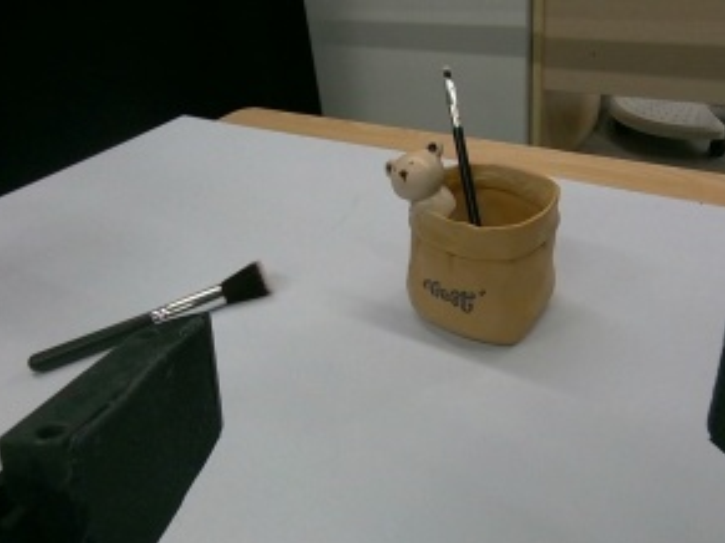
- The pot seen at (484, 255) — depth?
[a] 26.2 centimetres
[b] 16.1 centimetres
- a
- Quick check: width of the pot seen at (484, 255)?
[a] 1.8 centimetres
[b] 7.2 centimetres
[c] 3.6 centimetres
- b
